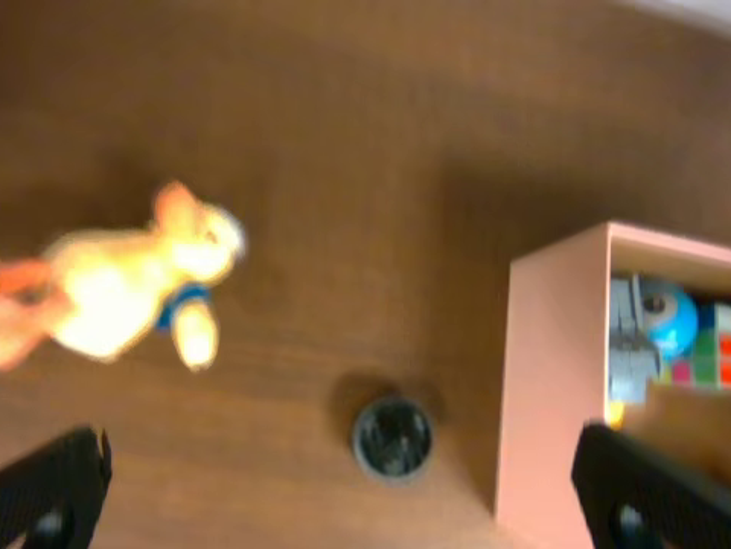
### Teleop check — nudging the hand 51 cm forward, would it still be short of the blue round toy near x=669, y=325?
no

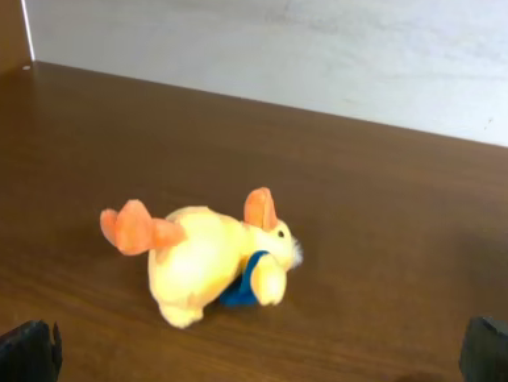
### Teleop check — nudging the hand 30 cm forward, would it still be short of the yellow plush toy near x=225, y=258?
no

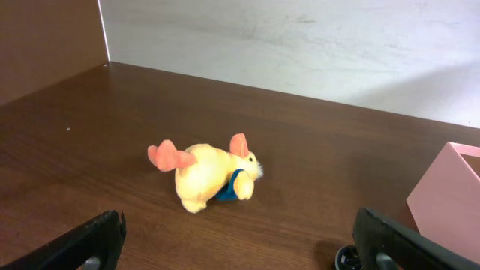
### Teleop check — nudging the hand 40 cm forward, would it still be short of the yellow plush toy near x=217, y=173?
no

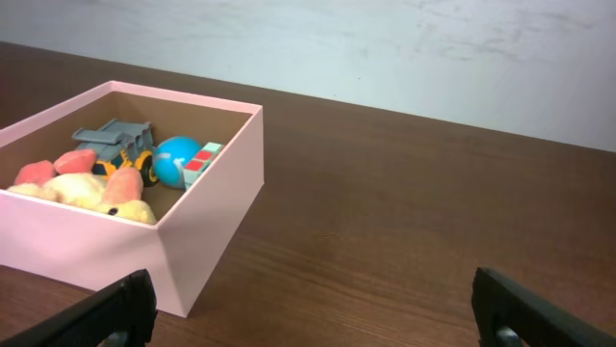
### Teleop check — nudging the hand 20 cm forward, would it still be short of the blue round toy near x=178, y=148?
yes

